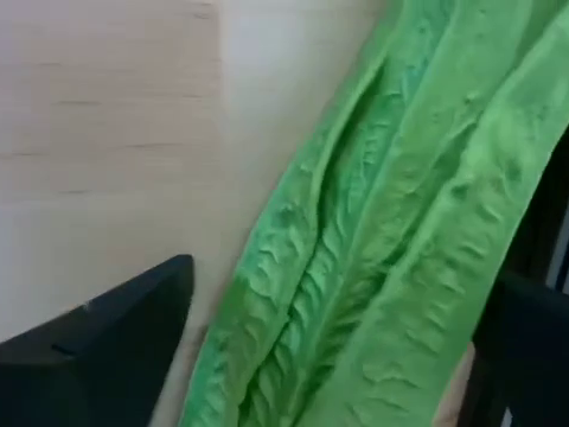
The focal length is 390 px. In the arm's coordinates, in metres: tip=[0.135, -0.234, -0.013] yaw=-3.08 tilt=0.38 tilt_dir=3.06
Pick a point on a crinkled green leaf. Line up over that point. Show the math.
Crinkled green leaf: pixel (392, 237)
Going straight down, the gripper lands at: (331, 279)
Error right in the image ≈ 0.011 m
Error up in the image ≈ 0.017 m
Image right, in the arm's axes = (cos(yaw), sin(yaw)) = (cos(-3.08), sin(-3.08)) = (-0.998, -0.062)
Image up, in the arm's axes = (-sin(yaw), cos(yaw)) = (0.062, -0.998)
Move = error right × image right + error up × image up = 0.011 × (-0.998, -0.062) + 0.017 × (0.062, -0.998) = (-0.010, -0.018) m
Target = tip + move = (0.135, -0.234) + (-0.010, -0.018) = (0.125, -0.252) m
Distance to move = √((-0.010)² + (-0.018)²) = 0.021 m
Lined up before the move (within 0.02 m)? 0.021 ≥ 0.02, so no
